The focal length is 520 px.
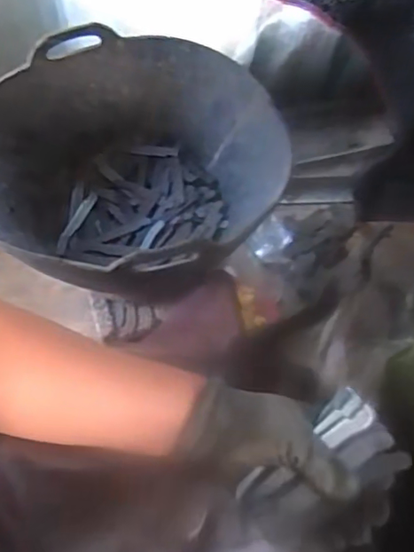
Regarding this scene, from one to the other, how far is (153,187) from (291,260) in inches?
20.44

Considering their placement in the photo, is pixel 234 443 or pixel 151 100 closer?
pixel 234 443

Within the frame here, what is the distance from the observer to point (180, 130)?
2.896ft

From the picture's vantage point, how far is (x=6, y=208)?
2.420 feet

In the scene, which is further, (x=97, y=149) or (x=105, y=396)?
(x=97, y=149)

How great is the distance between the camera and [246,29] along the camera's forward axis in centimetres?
113.6

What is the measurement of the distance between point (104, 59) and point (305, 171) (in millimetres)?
707

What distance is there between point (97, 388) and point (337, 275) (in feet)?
3.121

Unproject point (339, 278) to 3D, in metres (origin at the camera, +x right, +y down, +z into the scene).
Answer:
(0.314, 0.004, 1.241)

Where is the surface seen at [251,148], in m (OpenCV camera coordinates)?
(0.067, -0.192, 0.776)

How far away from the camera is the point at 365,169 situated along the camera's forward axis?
1.340 metres

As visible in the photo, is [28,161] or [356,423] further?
[28,161]

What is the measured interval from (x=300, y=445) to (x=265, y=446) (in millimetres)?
25

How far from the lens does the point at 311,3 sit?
1.006 metres

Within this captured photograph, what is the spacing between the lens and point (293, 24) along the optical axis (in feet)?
3.669

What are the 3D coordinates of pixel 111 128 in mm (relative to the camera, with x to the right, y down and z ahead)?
(-164, -254, 884)

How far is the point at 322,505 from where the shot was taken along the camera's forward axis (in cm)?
40.2

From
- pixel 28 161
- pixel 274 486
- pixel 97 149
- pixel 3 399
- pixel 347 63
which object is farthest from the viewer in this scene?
pixel 347 63

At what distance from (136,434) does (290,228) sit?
3.171 ft

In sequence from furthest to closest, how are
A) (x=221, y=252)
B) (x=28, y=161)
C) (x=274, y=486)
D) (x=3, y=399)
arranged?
1. (x=28, y=161)
2. (x=221, y=252)
3. (x=274, y=486)
4. (x=3, y=399)

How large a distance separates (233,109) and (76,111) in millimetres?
242

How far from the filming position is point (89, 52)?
732mm

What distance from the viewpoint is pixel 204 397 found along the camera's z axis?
1.289 ft
